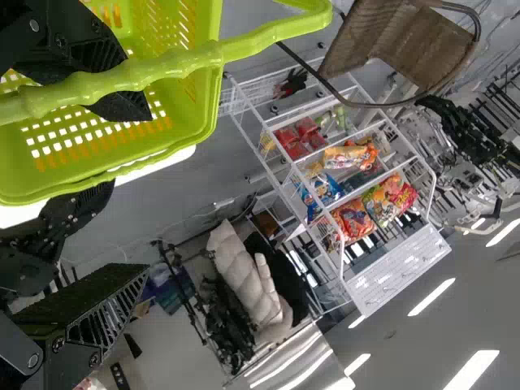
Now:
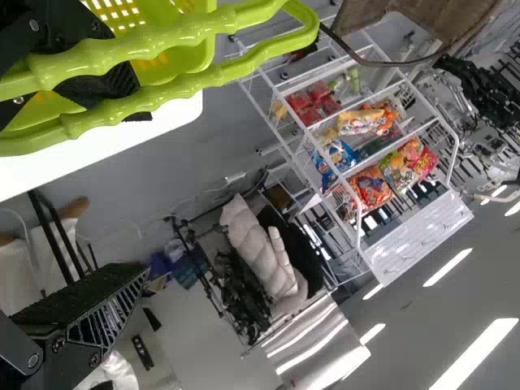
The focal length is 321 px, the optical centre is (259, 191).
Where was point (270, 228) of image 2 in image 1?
[256, 255]
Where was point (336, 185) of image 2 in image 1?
[321, 217]
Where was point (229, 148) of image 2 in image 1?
[219, 175]
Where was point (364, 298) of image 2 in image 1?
[349, 327]
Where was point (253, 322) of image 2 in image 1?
[236, 350]
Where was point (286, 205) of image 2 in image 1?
[273, 232]
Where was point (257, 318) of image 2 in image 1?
[241, 346]
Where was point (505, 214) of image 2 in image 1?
[486, 245]
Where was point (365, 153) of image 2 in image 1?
[349, 185]
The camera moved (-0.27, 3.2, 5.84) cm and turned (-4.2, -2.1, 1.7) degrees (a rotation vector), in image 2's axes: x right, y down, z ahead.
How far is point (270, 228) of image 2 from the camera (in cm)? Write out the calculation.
In image 1: (256, 255)
Lens distortion: small
Corrected for the turn = (256, 255) rotated by (4.2, 2.1, -1.7) degrees = (269, 231)
Parallax in y = 231 - 228 = 3 px, too small to triangulate
Estimated depth ~ 332.7 cm
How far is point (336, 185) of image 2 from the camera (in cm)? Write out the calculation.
In image 1: (321, 217)
Lens distortion: small
Corrected for the turn = (321, 217) rotated by (4.2, 2.1, -1.7) degrees = (333, 191)
Parallax in y = 191 - 185 = 6 px, too small to triangulate
Estimated depth ~ 155.0 cm
